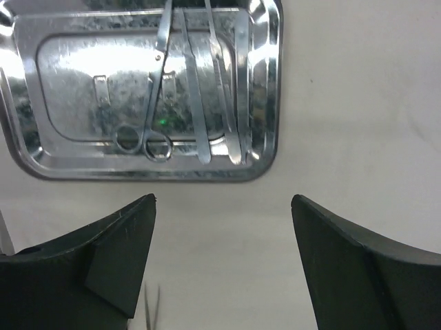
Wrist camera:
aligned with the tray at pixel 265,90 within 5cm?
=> Yep.
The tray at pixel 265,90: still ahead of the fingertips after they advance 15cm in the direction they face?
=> Nope.
